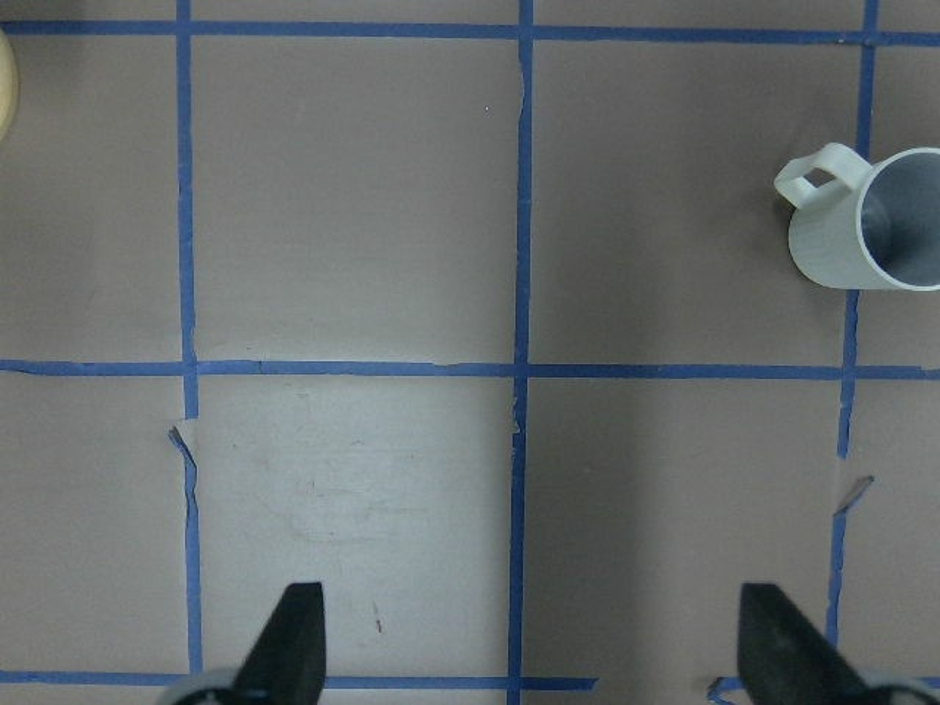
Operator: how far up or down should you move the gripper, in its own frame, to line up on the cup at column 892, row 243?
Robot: 10.0 centimetres up.
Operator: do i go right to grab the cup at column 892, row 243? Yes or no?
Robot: Yes.
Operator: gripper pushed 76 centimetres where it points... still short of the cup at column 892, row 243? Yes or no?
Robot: No.
